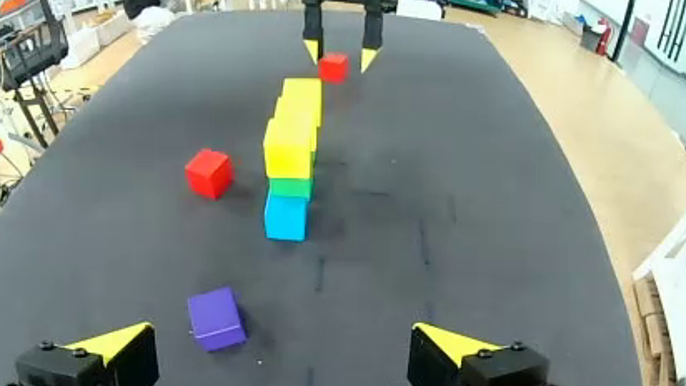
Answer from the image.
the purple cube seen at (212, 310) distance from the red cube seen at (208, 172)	13.0 centimetres.
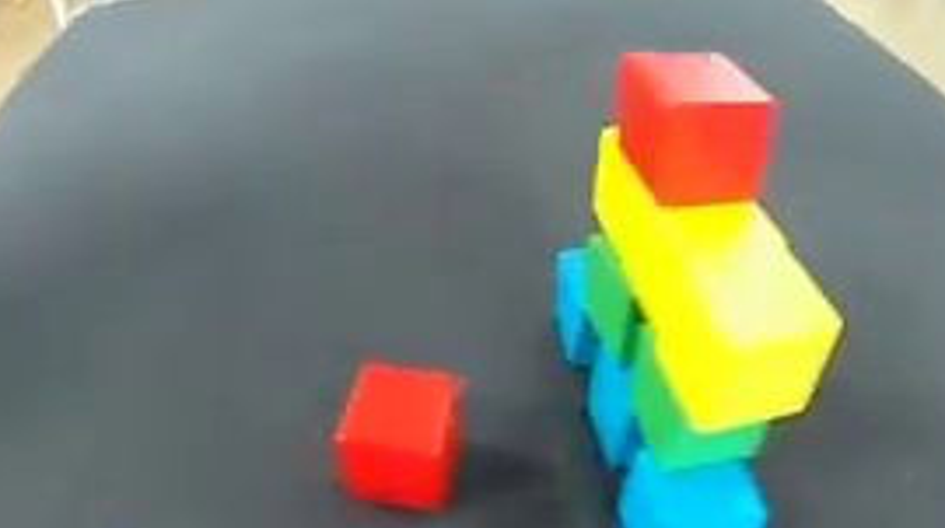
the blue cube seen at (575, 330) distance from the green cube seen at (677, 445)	7.7 centimetres.
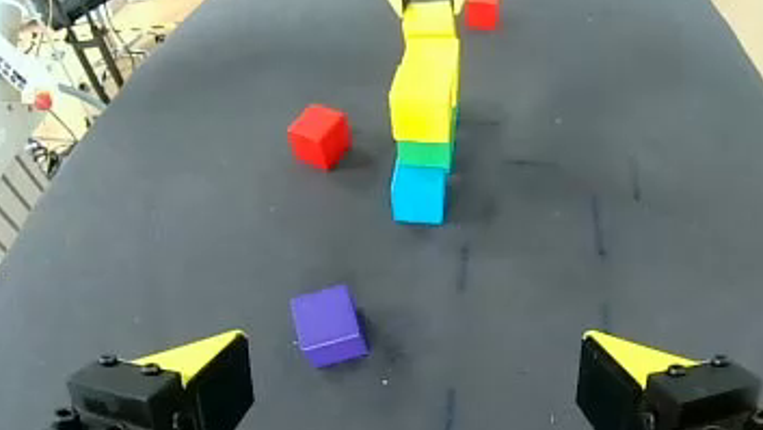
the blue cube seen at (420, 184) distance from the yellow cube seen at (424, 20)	10.0 centimetres.
